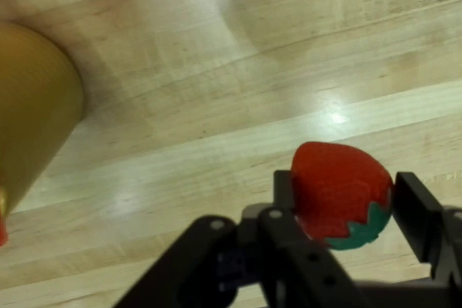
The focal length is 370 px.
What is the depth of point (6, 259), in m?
0.334
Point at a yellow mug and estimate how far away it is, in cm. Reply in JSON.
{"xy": [19, 83], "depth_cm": 18.7}
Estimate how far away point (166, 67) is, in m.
0.243
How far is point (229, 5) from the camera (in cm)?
22.4
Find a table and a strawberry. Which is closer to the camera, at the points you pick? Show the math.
Table: pixel (258, 89), depth ≈ 25.4 cm
Strawberry: pixel (335, 185), depth ≈ 14.7 cm
Compare the depths: 14.7 < 25.4
Closer to the camera: strawberry
